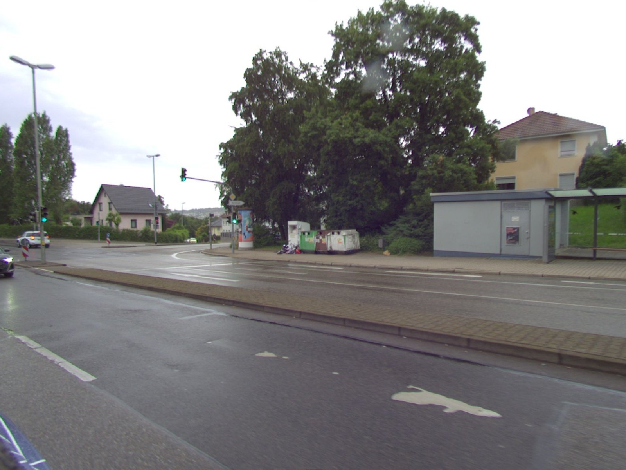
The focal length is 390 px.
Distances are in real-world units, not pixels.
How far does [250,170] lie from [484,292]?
87.2 feet

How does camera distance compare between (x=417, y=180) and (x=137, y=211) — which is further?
(x=137, y=211)

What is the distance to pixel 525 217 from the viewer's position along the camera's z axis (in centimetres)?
1822

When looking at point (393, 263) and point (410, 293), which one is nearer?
point (410, 293)

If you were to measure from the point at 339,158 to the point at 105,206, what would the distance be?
56402mm

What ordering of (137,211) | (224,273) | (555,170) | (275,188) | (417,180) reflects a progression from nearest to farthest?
(224,273)
(417,180)
(275,188)
(555,170)
(137,211)

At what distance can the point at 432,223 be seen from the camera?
24.4 m

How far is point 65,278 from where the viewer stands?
49.2 feet

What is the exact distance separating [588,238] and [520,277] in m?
10.3

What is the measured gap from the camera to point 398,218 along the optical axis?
26158 millimetres

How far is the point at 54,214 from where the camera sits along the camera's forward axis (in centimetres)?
5434

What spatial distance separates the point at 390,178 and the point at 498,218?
8705mm

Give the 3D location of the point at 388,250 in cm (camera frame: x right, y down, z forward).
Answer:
(453, 93, 2333)

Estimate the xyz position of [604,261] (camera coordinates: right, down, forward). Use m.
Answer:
(11.50, 1.00, 15.32)

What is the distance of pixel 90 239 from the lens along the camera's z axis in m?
56.0

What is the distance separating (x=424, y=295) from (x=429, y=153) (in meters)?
15.7

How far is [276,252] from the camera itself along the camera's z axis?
93.4 feet

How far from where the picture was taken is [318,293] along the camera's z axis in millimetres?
10124

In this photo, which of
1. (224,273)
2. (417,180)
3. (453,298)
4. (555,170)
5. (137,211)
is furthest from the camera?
(137,211)

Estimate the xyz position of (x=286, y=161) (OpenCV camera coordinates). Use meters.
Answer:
(-2.04, -5.48, 29.96)

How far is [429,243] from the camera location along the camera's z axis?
2390 centimetres

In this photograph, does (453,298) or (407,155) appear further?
(407,155)

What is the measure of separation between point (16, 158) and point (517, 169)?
205ft
